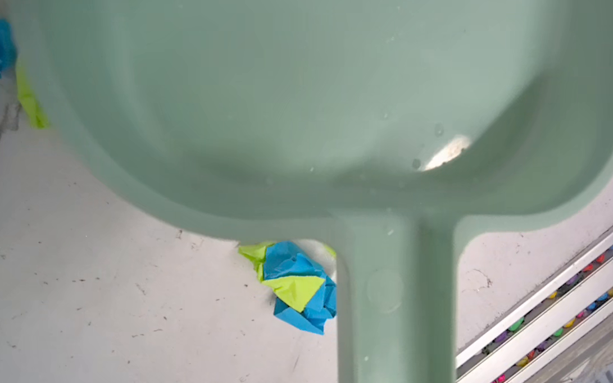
distance camera the pale green dustpan at pixel (325, 51)
Options: 11.1 cm | 7.3 cm

11.1 cm

If you measured from the camera, would the spot at (169, 374) or the spot at (452, 23) be closer?
Options: the spot at (169, 374) | the spot at (452, 23)

the spot at (452, 23)

Can you tell me whether the spot at (340, 110) or the spot at (259, 318) is closer to the camera?
Options: the spot at (340, 110) | the spot at (259, 318)

the spot at (340, 110)

From the camera's point of view, is the spot at (563, 247) more than 60 cm away?
Options: No | Yes

No

Estimate the true distance between the pale green dustpan at pixel (325, 51) and the spot at (563, 247).
Options: 46.8 cm | 22.6 cm

22.6 cm

Find the distance between the spot at (33, 337) and the spot at (452, 23).
Options: 26.1 cm | 51.4 cm

26.1 cm

what's the real distance the spot at (231, 338) to the spot at (259, 318)

2.2 cm.

Tell me the distance between the spot at (340, 110) and the spot at (169, 374).
Options: 30.6 cm | 13.7 cm | 20.5 cm

20.5 cm

